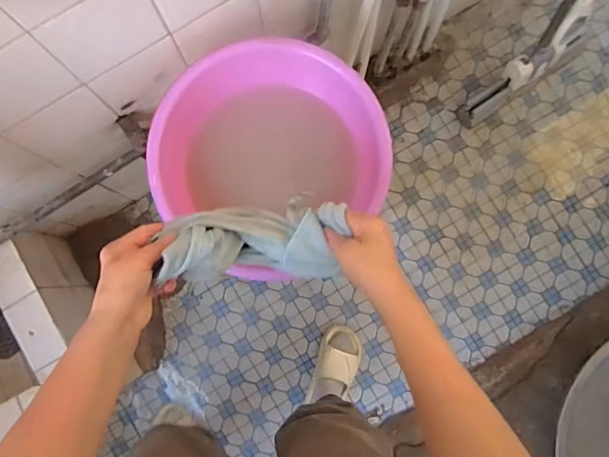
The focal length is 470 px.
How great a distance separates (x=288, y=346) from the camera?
4.249ft

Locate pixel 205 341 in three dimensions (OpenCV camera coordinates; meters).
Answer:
(-0.281, 0.321, 1.303)

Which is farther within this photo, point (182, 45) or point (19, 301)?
point (19, 301)

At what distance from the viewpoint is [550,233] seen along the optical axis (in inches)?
52.73

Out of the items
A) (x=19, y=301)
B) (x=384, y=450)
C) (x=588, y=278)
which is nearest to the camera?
(x=384, y=450)

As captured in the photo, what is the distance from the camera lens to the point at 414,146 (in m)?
1.35

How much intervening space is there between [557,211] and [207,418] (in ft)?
3.75

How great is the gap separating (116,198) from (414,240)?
819mm

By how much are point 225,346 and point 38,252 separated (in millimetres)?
535

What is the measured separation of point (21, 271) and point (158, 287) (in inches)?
27.69

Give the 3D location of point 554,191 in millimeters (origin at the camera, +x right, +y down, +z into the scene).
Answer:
(706, -102, 1359)

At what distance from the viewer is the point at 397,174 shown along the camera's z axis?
134.5 centimetres

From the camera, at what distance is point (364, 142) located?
2.390 ft

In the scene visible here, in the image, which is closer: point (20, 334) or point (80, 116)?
point (80, 116)

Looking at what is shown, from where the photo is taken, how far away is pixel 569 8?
104.0 centimetres

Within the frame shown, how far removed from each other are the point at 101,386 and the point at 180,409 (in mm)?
975

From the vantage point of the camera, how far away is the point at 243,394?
50.44 inches

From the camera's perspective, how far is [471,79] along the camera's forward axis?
1378 millimetres

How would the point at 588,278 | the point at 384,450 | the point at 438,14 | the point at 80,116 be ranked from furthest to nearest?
the point at 588,278, the point at 438,14, the point at 80,116, the point at 384,450

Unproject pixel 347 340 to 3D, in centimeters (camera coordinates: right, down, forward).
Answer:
(11.7, 31.0, 127.4)

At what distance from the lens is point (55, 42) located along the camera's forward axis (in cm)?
62.6

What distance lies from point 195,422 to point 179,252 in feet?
3.21

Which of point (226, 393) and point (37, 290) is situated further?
point (226, 393)
